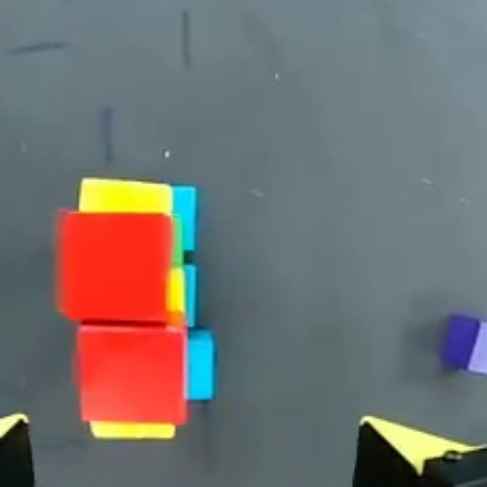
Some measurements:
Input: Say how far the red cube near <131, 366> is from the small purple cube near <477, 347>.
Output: About 8.0 inches
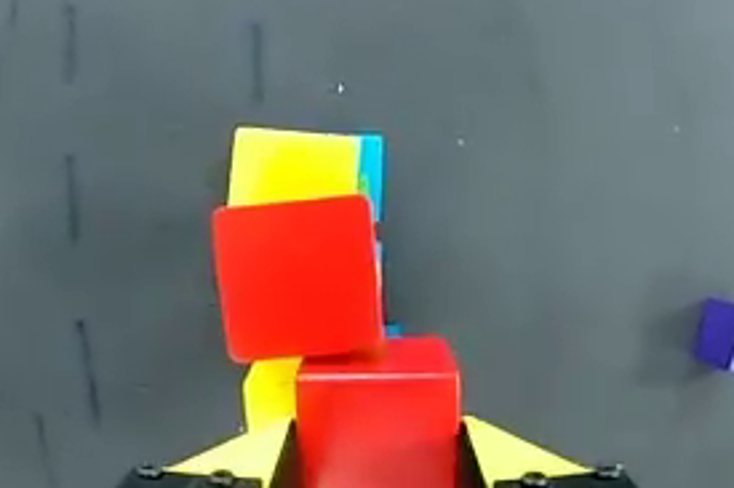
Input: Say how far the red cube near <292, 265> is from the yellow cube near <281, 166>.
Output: About 1.4 inches
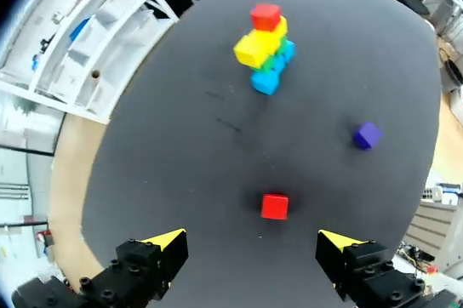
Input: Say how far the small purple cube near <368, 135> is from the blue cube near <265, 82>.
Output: About 6.6 inches
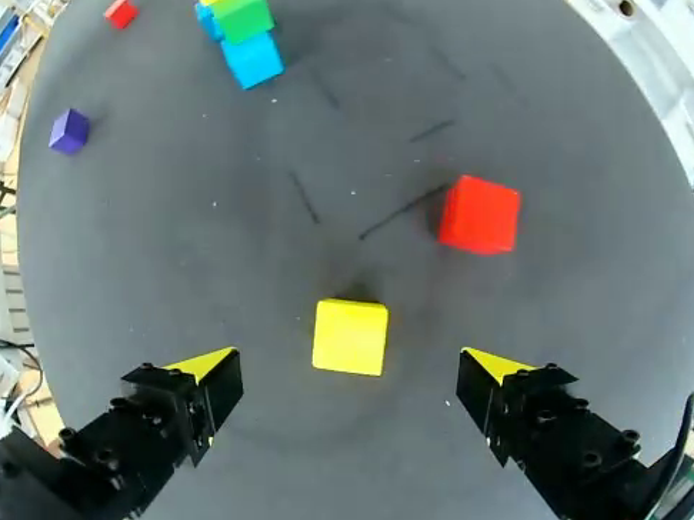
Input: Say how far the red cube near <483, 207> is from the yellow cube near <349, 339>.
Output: About 3.3 inches
